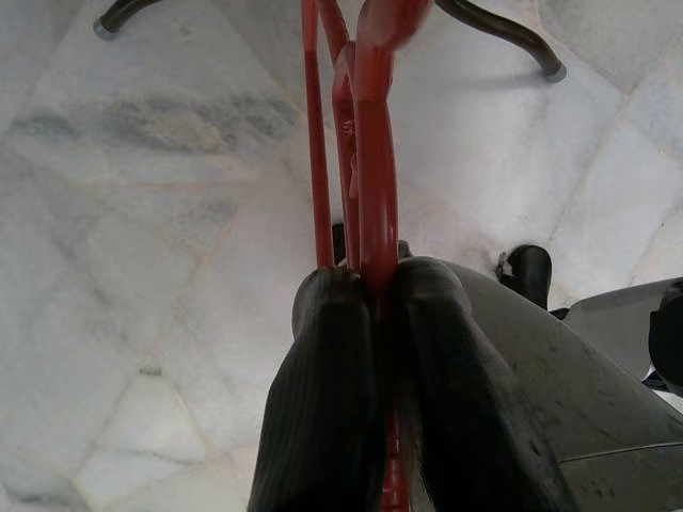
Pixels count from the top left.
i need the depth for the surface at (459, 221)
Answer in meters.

about 0.615 m

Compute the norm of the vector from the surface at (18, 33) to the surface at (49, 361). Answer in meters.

about 0.454 m

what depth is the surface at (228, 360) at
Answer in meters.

about 0.627 m

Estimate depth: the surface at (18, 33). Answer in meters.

about 0.580 m

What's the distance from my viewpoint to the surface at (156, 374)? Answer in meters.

about 0.629 m

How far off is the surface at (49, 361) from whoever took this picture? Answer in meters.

about 0.625 m

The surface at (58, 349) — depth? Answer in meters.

about 0.623 m

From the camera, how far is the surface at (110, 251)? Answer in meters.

about 0.611 m

